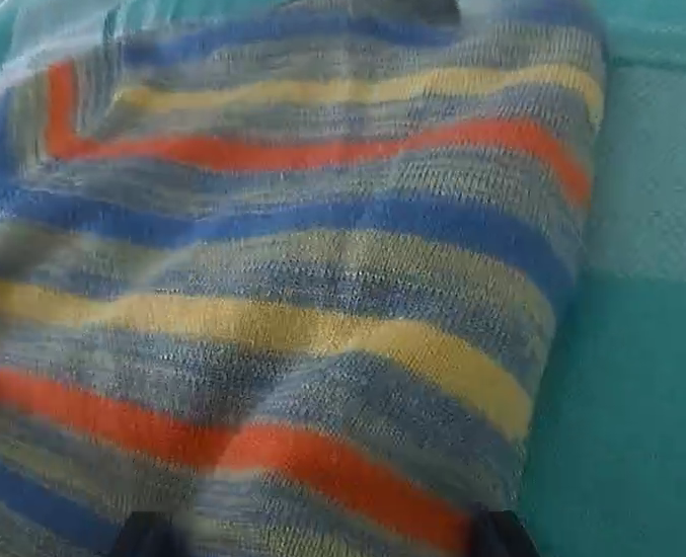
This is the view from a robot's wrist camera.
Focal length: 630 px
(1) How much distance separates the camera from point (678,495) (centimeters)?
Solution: 9.4 cm
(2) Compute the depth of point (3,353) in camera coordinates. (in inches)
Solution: 5.5 in
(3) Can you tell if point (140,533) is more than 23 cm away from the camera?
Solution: Nope
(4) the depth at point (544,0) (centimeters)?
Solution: 15.7 cm
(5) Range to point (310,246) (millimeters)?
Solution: 124 mm
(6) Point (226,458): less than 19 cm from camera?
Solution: Yep
